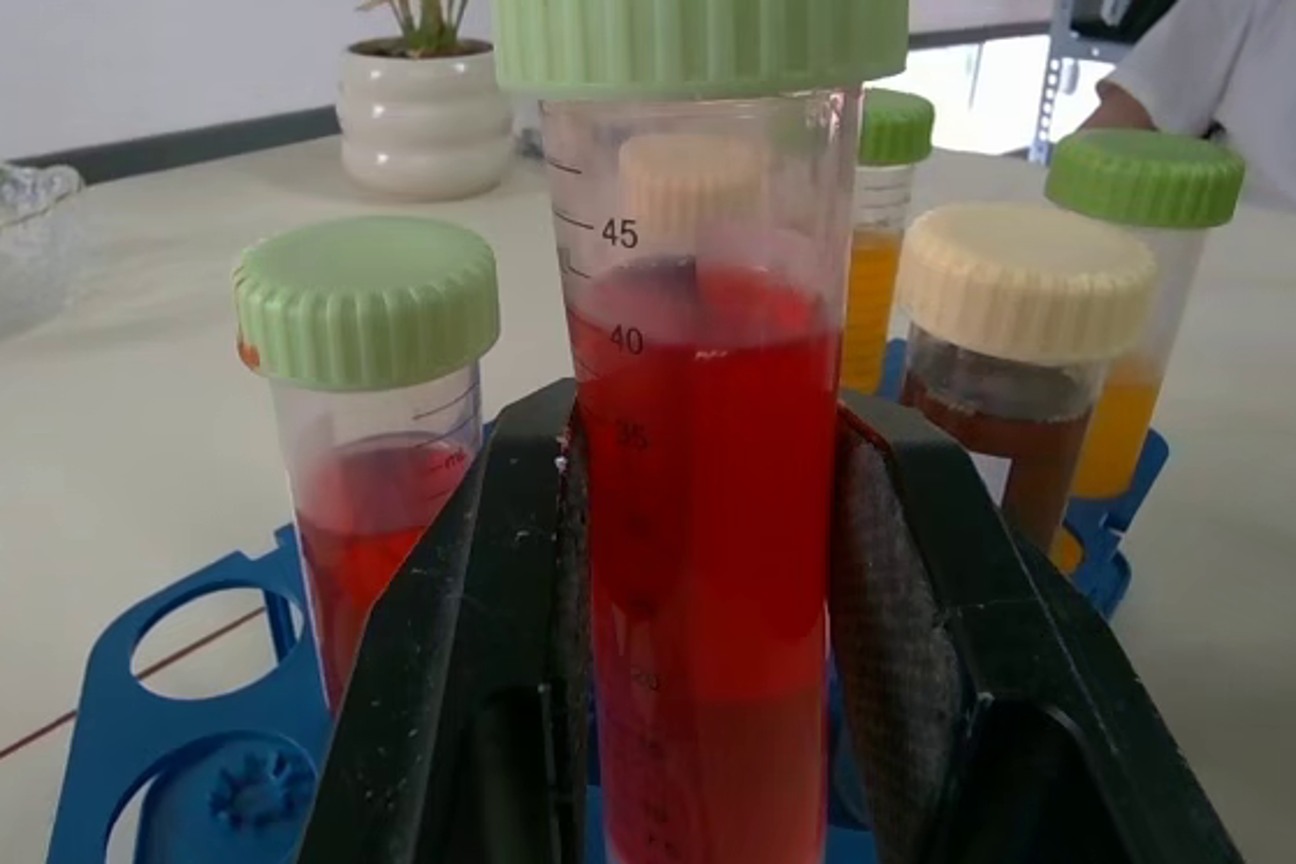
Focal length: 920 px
| the cream cap @ 1032,283 depth (from camera) | 4.9 inches |
| the cream cap @ 1032,283 breadth | 1.3 inches |
